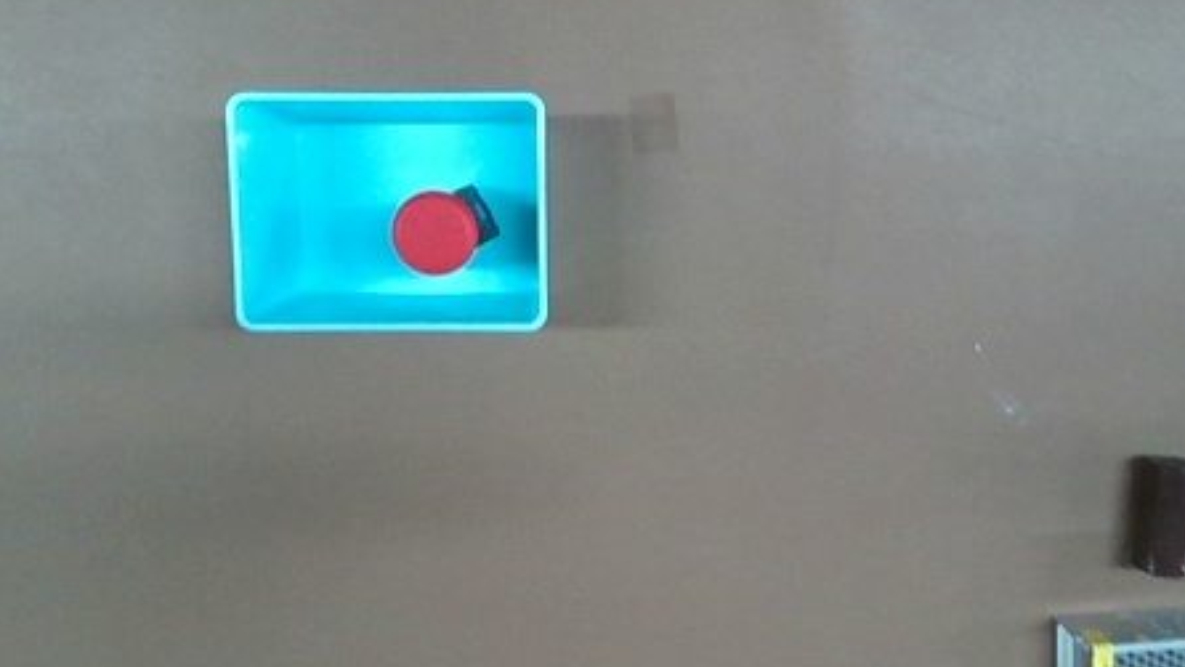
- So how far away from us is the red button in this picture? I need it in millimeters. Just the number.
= 463
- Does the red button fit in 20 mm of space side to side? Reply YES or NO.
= NO
